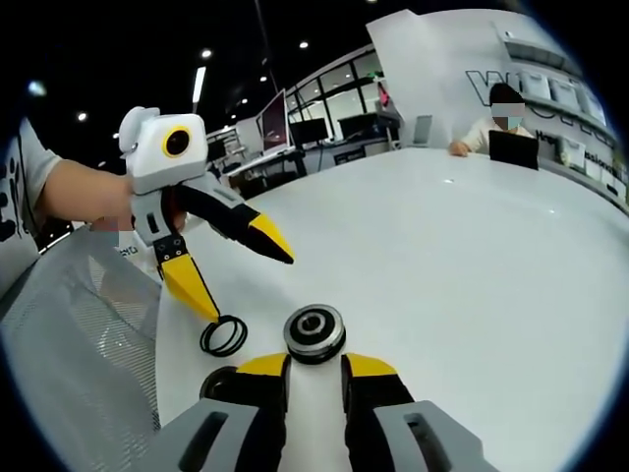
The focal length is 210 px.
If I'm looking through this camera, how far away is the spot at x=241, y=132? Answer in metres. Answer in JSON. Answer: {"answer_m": 4.03}
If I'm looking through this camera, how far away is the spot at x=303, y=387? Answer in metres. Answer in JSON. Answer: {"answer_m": 0.11}
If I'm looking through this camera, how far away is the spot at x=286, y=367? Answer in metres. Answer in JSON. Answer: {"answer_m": 0.09}
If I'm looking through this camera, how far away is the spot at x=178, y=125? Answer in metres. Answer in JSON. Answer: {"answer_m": 0.12}
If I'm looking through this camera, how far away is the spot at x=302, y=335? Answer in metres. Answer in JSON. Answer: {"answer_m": 0.13}
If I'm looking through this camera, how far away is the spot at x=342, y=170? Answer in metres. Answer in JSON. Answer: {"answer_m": 0.67}
